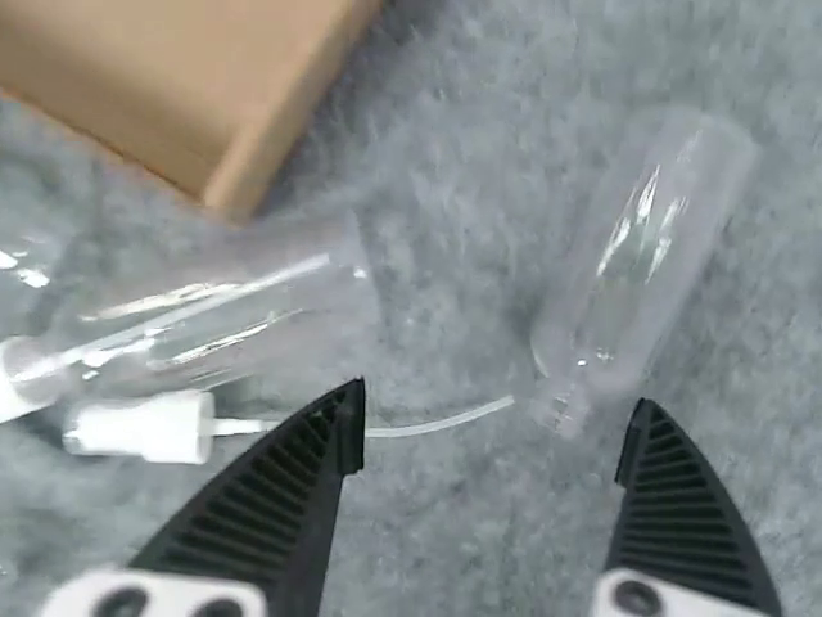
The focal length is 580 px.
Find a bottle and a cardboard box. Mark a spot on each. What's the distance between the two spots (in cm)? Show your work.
Bottle: at (280, 295), depth ≈ 20.3 cm
Cardboard box: at (201, 90), depth ≈ 19.4 cm
Gap in the image plane ≈ 7.2 cm
Depth gap = 20.3 - 19.4 = 0.9 cm
Total distance = √(gap in the image plane² + depth gap²) = √(7.2² + 0.9²) = 7.3 cm
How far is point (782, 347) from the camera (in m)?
0.23
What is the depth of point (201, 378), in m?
0.20
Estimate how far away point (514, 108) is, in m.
0.21
